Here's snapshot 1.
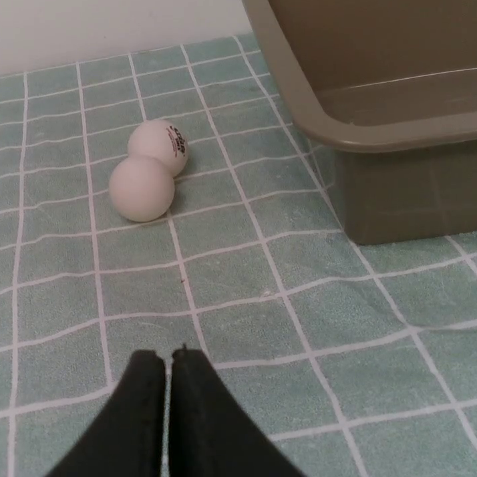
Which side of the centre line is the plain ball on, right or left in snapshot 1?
left
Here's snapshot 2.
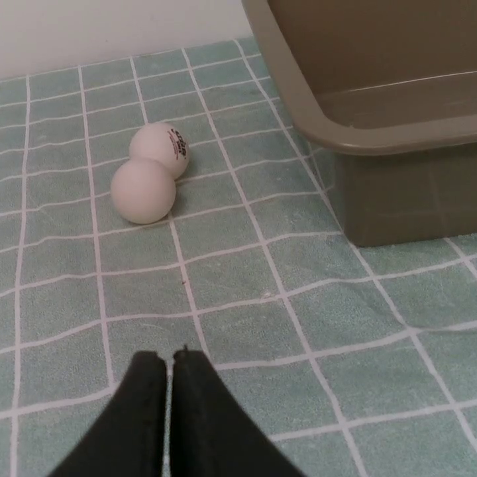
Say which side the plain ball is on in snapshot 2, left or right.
left
